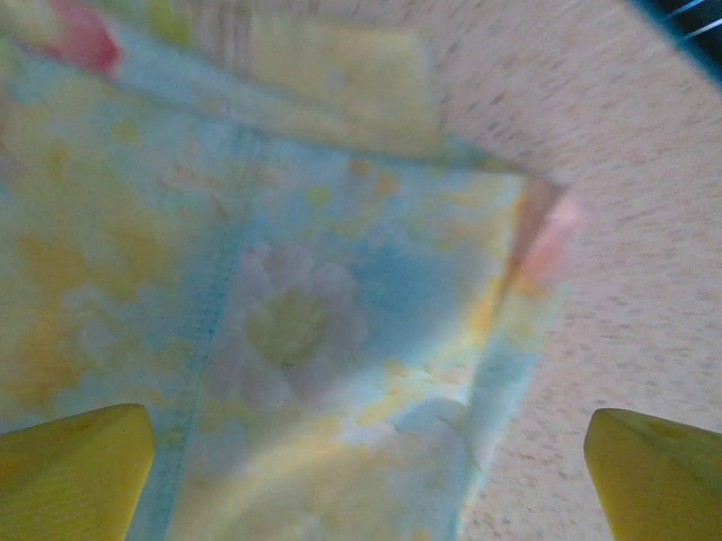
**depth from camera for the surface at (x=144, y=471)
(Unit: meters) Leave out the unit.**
0.093

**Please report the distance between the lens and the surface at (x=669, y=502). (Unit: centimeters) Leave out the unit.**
6.9

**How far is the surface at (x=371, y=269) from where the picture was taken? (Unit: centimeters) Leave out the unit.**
16.4

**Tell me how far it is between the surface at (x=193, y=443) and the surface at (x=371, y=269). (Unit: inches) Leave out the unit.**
3.3

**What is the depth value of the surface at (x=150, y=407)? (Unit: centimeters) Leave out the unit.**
14.3

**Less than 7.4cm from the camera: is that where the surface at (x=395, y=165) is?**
No.

